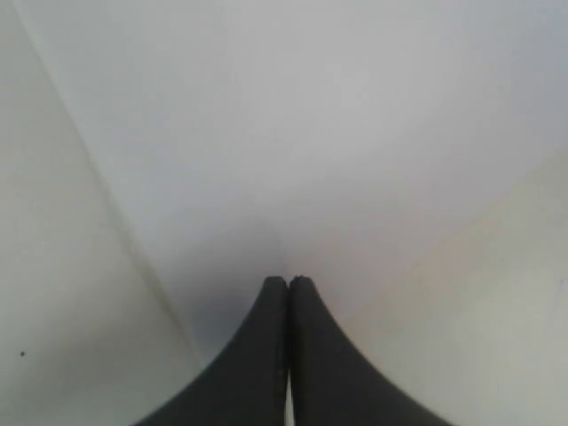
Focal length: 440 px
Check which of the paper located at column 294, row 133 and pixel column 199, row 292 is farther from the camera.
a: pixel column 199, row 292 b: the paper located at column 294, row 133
b: the paper located at column 294, row 133
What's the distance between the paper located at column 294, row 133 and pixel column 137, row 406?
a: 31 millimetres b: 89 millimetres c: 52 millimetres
b: 89 millimetres
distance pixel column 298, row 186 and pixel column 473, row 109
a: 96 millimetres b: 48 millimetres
a: 96 millimetres
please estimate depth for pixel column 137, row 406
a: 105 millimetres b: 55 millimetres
a: 105 millimetres
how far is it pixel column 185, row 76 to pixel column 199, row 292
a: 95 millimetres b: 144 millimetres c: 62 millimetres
c: 62 millimetres
